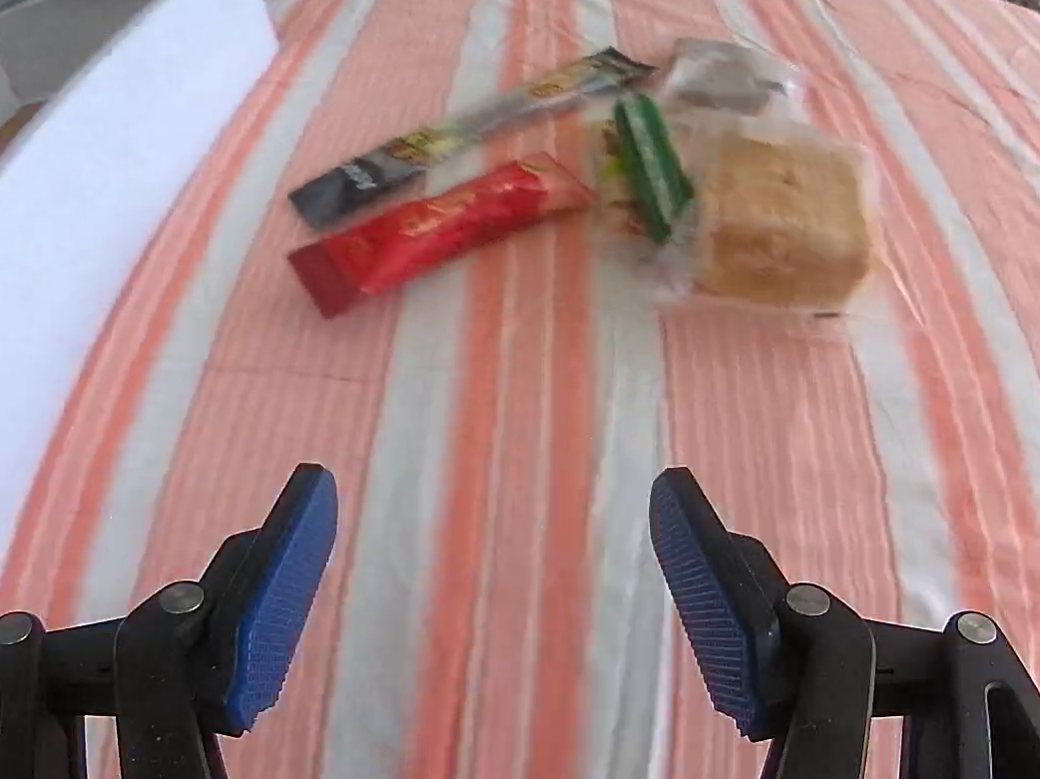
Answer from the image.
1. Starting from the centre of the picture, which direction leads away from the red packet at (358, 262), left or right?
right
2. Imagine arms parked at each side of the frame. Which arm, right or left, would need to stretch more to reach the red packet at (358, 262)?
right
